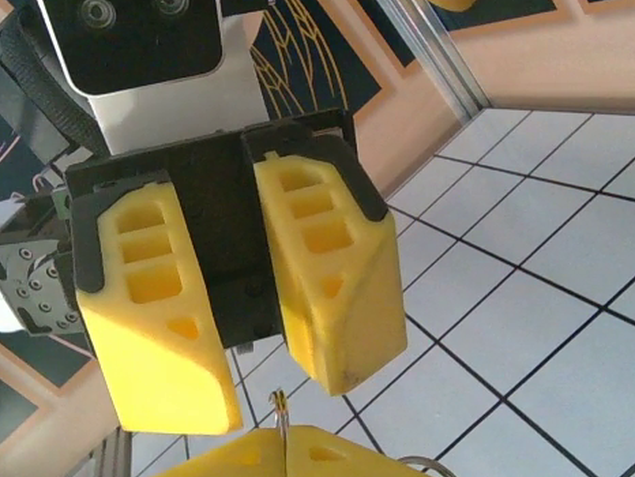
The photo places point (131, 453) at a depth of 72.7 cm.
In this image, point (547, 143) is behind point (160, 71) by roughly 47.6 cm.
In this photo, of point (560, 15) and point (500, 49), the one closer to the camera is point (560, 15).
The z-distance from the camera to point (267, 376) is 64.4 cm.
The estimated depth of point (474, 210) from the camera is 62.1 cm.
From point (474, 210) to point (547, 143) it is 10.8 cm.
